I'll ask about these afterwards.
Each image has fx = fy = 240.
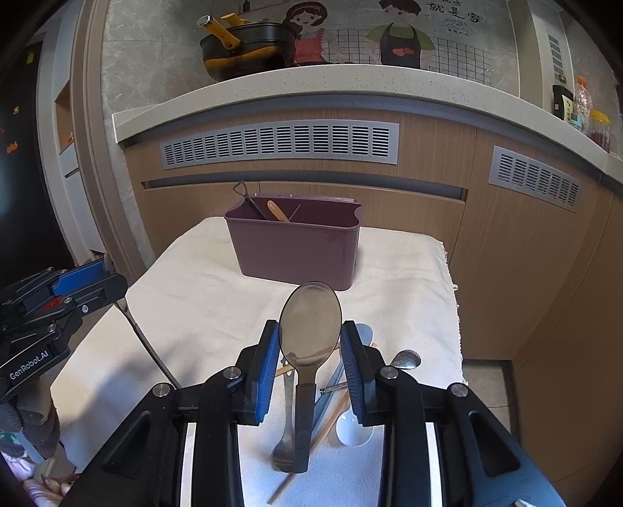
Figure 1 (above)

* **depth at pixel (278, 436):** 17.8 cm
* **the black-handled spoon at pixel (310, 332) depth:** 12.8 cm
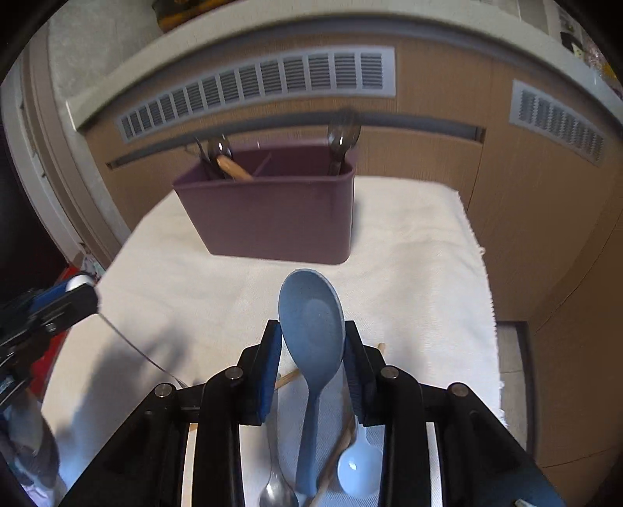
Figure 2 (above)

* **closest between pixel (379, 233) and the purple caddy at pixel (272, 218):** the purple caddy at pixel (272, 218)
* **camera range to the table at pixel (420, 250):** 24.2 cm
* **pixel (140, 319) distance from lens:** 22.7 cm
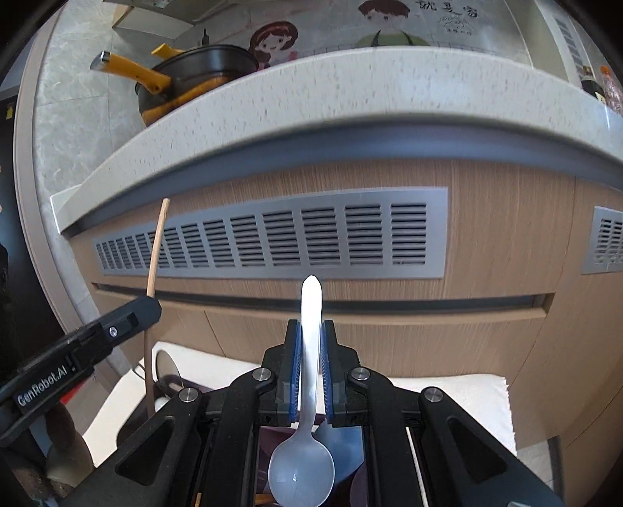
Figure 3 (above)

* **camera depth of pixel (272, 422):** 6.4 cm
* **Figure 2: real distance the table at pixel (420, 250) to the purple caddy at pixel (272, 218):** 16.0 cm
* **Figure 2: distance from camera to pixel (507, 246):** 38.4 cm
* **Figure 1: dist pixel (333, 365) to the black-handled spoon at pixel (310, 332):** 13.5 cm
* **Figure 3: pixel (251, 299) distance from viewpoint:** 27.9 cm
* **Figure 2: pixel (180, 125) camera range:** 35.6 cm
